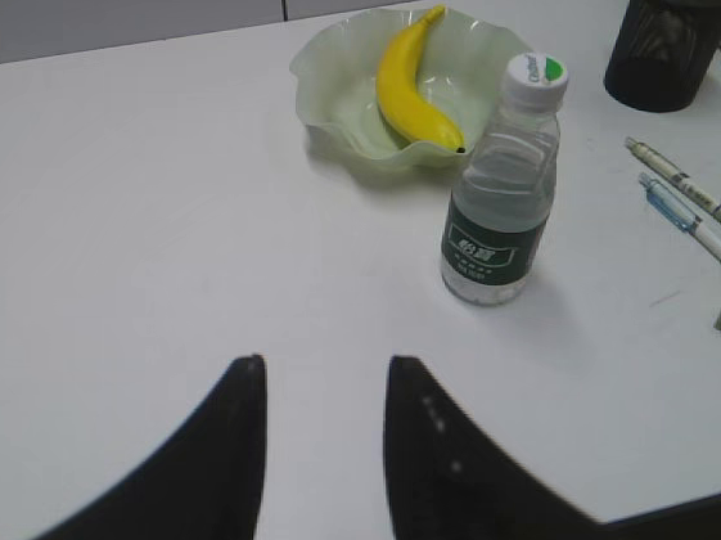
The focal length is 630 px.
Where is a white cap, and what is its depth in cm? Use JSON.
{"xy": [534, 82], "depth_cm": 28.9}
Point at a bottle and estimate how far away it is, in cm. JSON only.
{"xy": [505, 190], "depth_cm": 33.0}
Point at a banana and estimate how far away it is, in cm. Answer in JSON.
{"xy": [417, 120], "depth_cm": 49.4}
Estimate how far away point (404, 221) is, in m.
0.474
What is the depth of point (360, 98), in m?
0.580
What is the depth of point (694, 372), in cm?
37.7
